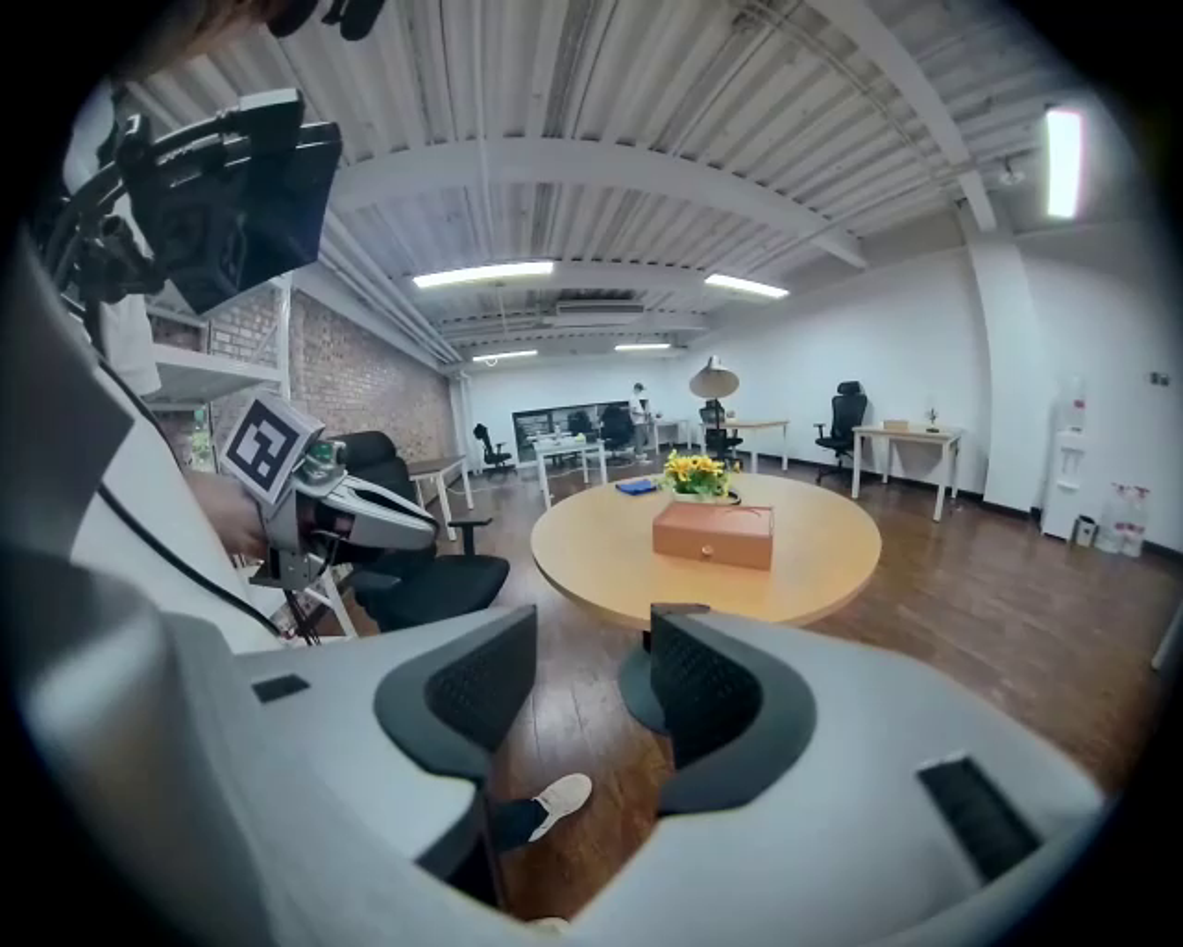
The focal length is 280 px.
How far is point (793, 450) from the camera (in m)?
3.669
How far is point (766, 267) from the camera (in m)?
2.969
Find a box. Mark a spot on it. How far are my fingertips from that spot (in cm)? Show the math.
Where the fingertips would meet: pixel (577, 597), depth ≈ 10.7 cm
Box: pixel (714, 535), depth ≈ 49.2 cm
Ahead = object depth − fingertip depth = 49.2 − 10.7 = 38.5 cm
Right of the fingertips ≈ 23.3 cm
Down from the fingertips ≈ 7.7 cm
Distance = √(ahead² + right² + down²) = √(38.5² + 23.3² + 7.7²) = 45.7 cm
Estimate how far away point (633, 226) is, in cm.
222.6
